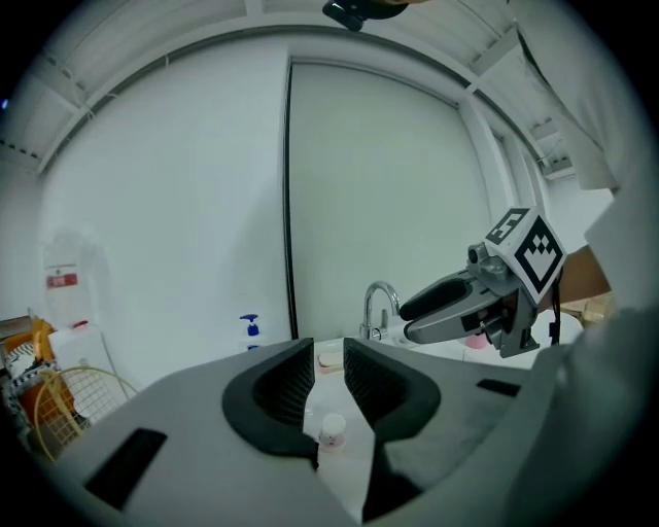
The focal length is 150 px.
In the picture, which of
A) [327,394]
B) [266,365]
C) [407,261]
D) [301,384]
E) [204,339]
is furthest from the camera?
[407,261]

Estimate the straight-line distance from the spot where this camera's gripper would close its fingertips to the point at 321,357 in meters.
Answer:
0.405

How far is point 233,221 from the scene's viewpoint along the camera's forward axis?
0.445m

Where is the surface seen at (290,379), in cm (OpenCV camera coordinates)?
(-2.3, 6.9, 8.0)

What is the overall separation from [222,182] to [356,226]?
1.832ft

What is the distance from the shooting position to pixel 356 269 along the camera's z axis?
27.17 inches

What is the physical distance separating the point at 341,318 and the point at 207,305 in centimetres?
52.5

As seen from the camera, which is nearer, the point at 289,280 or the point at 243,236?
the point at 243,236

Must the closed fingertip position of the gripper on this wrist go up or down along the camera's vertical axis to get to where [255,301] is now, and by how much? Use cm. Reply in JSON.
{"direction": "down", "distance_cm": 6.6}

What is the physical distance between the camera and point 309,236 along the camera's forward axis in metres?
0.649

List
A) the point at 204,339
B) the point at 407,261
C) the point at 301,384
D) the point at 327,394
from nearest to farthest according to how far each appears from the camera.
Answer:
the point at 301,384 → the point at 327,394 → the point at 204,339 → the point at 407,261

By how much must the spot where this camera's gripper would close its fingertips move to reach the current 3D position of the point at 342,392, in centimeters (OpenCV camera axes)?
(3.2, 33.6, 28.1)

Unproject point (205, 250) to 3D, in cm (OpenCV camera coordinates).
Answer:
(-39.9, -4.1, 42.9)

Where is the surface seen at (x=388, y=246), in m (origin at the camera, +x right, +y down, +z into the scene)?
(0.288, -0.082, 0.725)

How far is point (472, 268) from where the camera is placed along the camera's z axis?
6.28 inches

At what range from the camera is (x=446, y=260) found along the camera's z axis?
810 mm

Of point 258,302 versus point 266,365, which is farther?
point 258,302

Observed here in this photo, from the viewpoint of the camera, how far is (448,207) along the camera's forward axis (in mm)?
823

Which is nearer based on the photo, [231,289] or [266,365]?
[266,365]

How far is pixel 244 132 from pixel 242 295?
1.964ft

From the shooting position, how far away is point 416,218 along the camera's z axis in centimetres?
76.4

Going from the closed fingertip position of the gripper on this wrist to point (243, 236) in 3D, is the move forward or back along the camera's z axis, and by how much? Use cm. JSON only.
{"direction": "forward", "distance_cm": 34.2}

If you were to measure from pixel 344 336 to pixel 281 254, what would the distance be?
45.2 cm

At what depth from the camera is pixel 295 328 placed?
62.2cm

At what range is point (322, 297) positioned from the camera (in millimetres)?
655

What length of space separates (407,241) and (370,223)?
0.224m

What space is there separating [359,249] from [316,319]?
0.363 m
